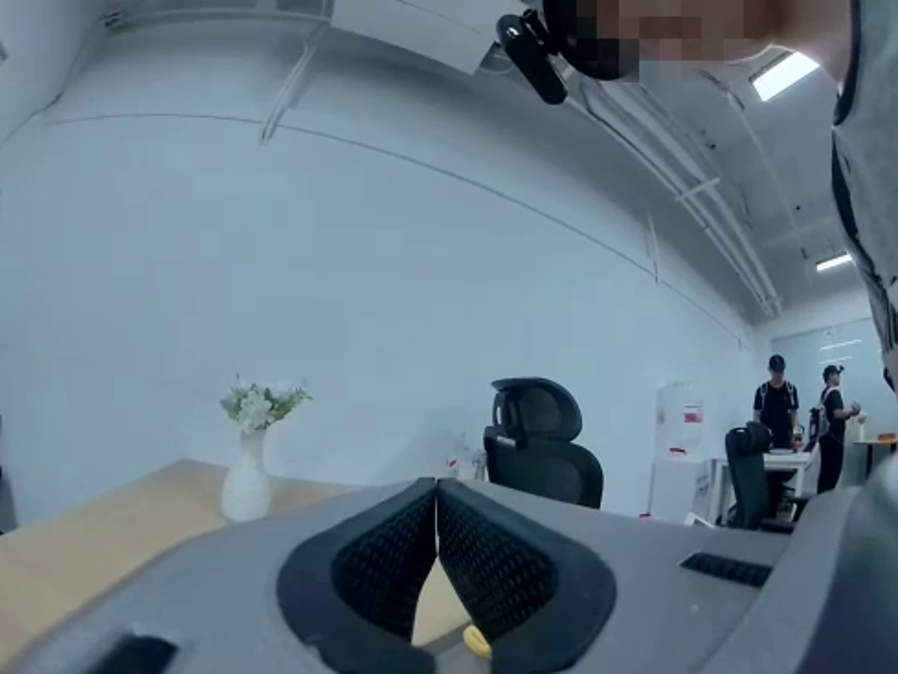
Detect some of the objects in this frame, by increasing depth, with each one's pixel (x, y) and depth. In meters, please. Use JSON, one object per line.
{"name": "white flower vase", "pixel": [246, 494], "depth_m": 0.463}
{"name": "black office chair", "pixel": [529, 447], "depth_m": 0.665}

